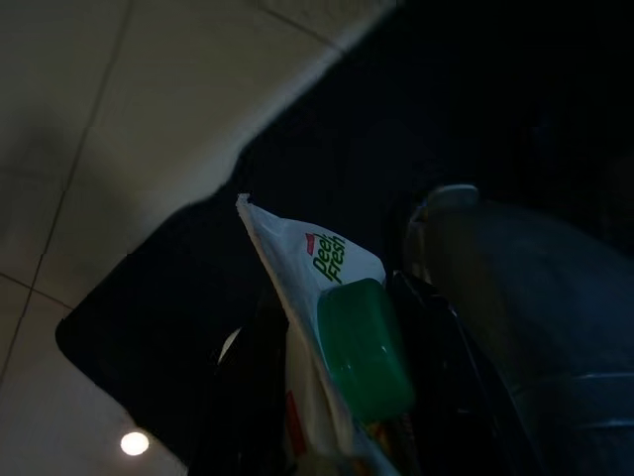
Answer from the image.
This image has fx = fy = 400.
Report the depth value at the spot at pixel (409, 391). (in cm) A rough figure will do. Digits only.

7

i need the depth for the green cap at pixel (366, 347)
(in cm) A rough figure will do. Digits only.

7

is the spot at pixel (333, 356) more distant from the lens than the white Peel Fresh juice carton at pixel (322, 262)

No

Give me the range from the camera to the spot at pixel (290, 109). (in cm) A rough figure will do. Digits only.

64

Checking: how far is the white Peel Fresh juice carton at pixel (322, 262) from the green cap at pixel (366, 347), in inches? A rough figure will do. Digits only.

1

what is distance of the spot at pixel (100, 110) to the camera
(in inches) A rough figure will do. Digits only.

27

